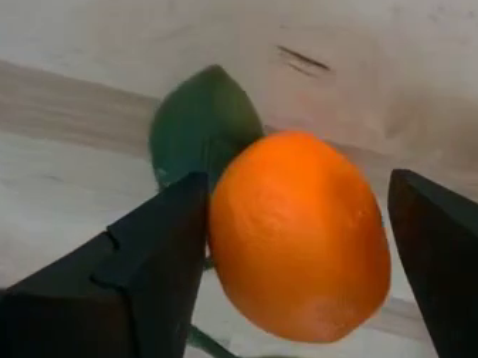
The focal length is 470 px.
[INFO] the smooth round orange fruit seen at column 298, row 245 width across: 3.6 centimeters
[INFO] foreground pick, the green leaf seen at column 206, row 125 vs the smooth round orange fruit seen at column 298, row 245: The smooth round orange fruit
